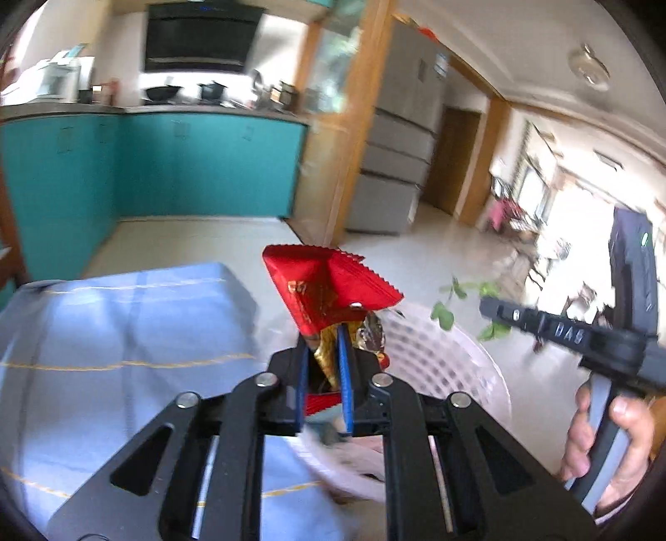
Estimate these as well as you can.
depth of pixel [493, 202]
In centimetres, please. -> Around 348.1 centimetres.
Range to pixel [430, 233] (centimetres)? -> Around 269.8 centimetres.
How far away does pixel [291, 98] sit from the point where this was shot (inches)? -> Around 68.3 inches.
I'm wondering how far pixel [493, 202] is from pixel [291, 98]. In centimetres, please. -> Around 358.2 centimetres.
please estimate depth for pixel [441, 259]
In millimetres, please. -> Around 2021 millimetres.
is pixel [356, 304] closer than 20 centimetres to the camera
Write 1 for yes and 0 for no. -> 1
